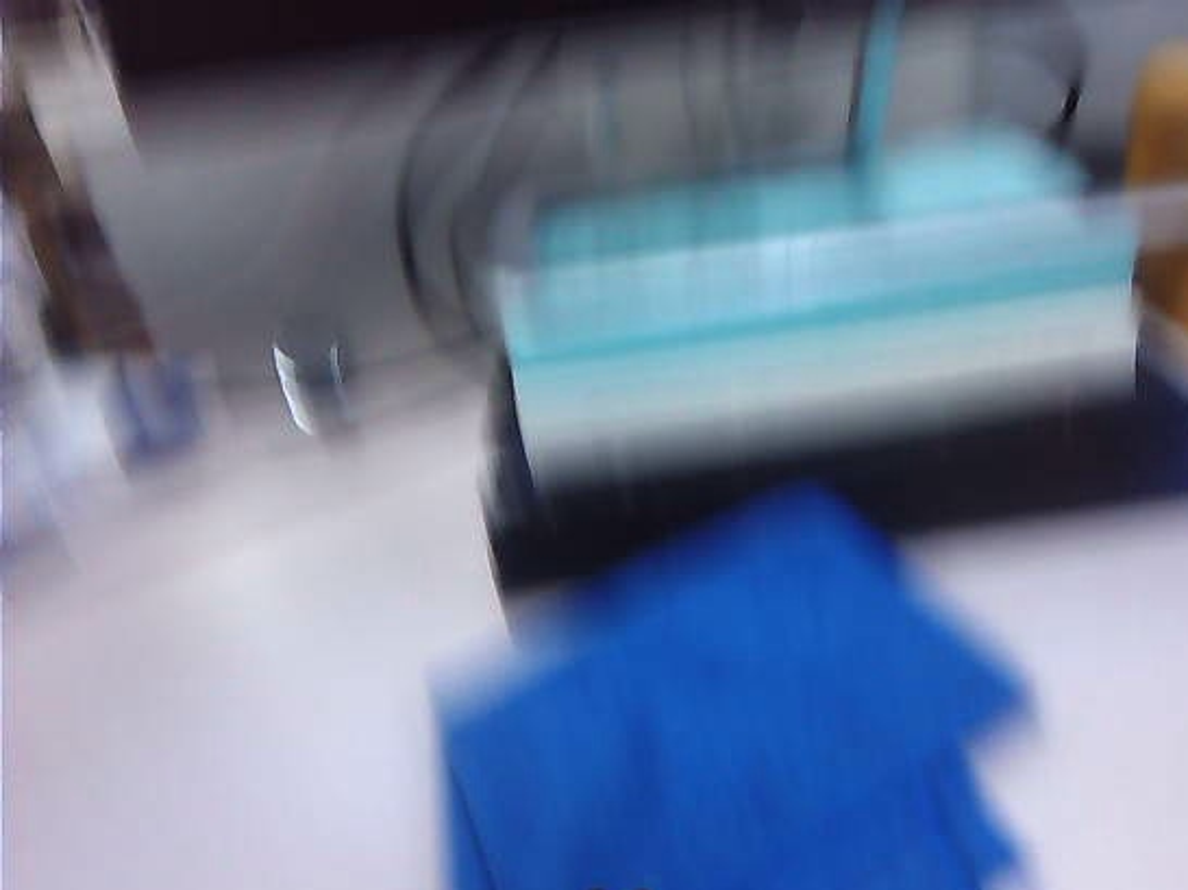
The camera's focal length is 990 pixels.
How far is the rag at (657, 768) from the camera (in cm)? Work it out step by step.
Physical size ≈ 17.3 cm
Edge pixels: (442, 768), (973, 768)
Apparent size = 973 - 442 = 531 px
Distance = focal length × physical size / apparent size = 990 × 17.3 / 531 = 32.3 cm
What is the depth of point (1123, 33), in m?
0.542
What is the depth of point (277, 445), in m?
0.608
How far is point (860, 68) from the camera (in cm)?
45.9
